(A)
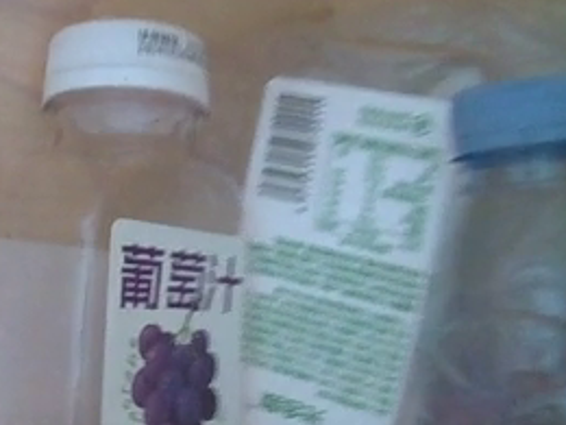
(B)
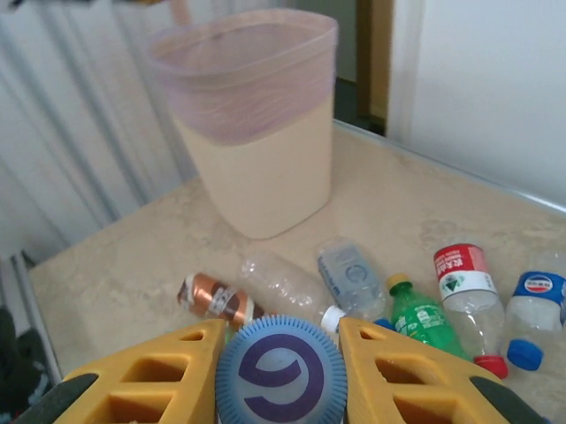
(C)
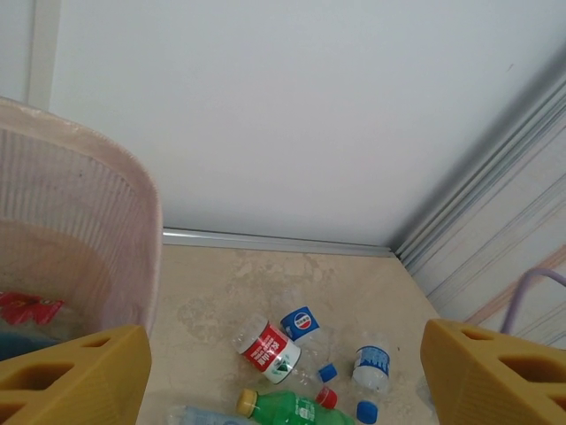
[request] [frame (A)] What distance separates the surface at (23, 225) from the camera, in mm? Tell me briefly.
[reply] Looks like 183 mm.
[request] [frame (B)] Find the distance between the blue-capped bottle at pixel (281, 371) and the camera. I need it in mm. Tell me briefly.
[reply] Close to 80 mm.
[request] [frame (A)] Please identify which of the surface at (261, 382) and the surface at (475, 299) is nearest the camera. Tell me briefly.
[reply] The surface at (475, 299), I think.
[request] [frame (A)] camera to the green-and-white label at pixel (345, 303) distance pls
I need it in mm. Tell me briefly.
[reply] About 222 mm from the camera.
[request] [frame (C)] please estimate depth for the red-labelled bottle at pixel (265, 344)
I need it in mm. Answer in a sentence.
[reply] I'd say 477 mm.
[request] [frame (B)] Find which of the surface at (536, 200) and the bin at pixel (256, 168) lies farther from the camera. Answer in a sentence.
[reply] The surface at (536, 200) lies farther out.
